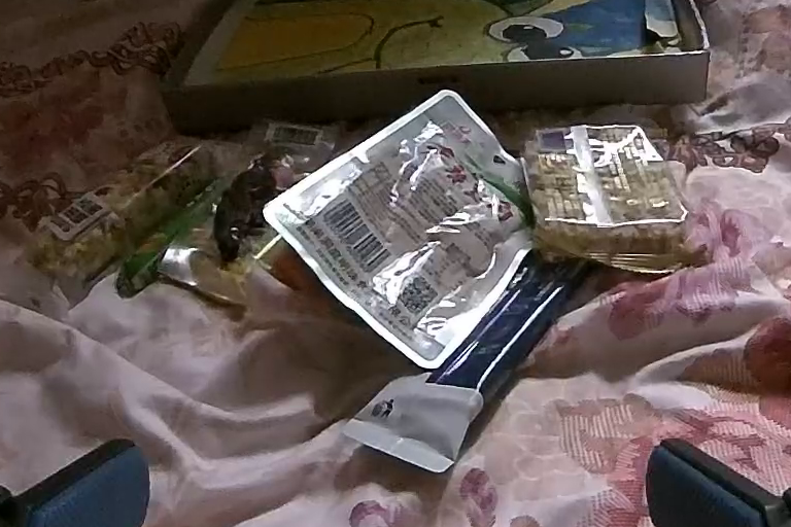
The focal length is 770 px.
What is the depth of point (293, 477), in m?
0.280
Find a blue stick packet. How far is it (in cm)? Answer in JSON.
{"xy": [471, 359], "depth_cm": 30.9}
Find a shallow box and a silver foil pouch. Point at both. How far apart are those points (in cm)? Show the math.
Shallow box: pixel (440, 14), depth ≈ 57.8 cm
Silver foil pouch: pixel (404, 225), depth ≈ 34.9 cm
Difference in the image plane ≈ 17.8 cm
Depth difference = 57.8 - 34.9 = 22.9 cm
Straight-line distance = √(difference in the image plane² + depth difference²) = √(17.8² + 22.9²) = 29.0 cm
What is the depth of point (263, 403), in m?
0.309
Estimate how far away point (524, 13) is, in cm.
56.1
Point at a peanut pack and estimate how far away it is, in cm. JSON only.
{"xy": [100, 220], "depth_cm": 37.6}
